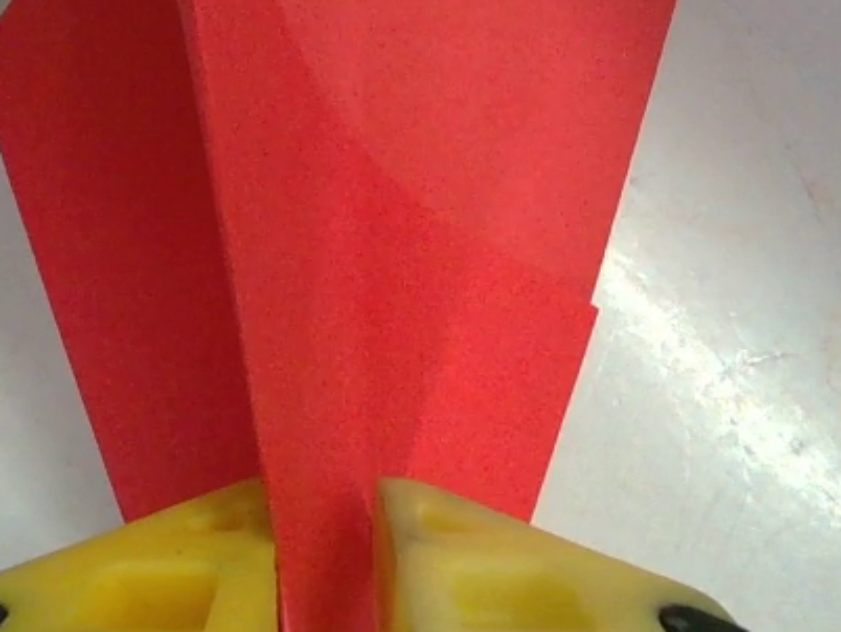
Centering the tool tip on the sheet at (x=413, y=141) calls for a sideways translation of 0.01 m right.
